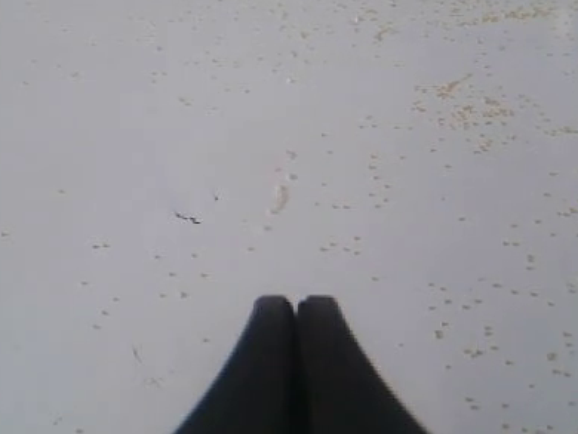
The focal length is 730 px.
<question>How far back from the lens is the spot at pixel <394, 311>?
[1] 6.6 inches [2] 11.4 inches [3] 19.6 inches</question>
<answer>2</answer>
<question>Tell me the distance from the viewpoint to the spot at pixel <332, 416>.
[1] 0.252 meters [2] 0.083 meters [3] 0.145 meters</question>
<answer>2</answer>
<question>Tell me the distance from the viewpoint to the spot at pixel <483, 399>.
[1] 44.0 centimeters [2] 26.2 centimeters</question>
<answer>2</answer>
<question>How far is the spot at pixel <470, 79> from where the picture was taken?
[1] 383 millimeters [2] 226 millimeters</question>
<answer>1</answer>
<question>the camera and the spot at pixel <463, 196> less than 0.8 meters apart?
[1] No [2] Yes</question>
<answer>2</answer>
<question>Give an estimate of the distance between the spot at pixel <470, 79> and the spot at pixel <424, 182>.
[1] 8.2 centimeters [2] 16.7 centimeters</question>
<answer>1</answer>
